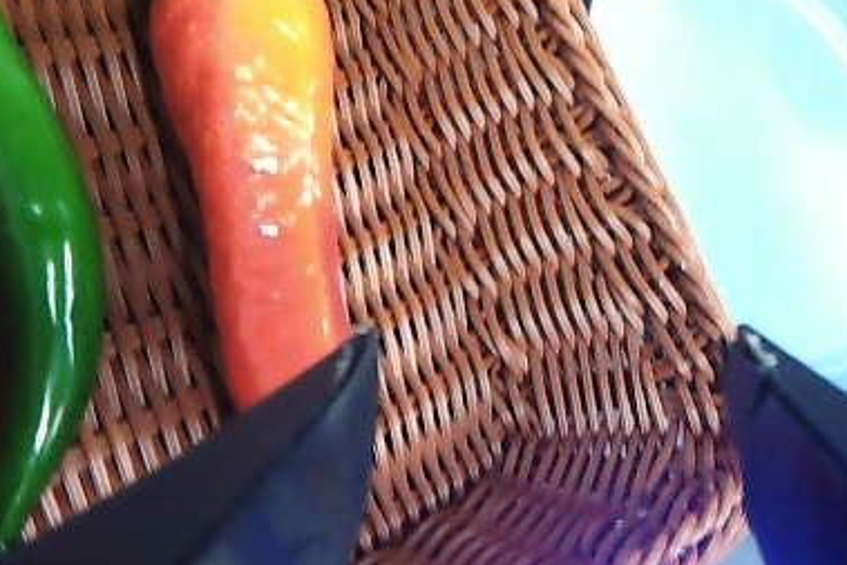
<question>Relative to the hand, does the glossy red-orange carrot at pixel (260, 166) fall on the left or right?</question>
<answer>Left</answer>
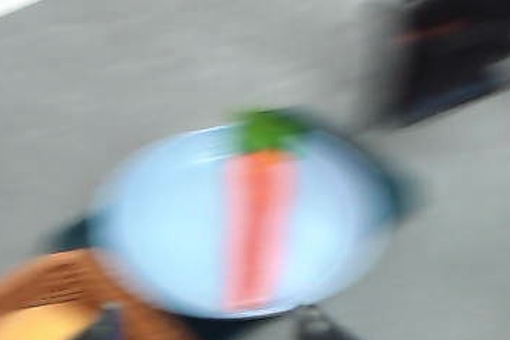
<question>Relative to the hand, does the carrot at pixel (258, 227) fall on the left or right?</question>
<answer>Right</answer>
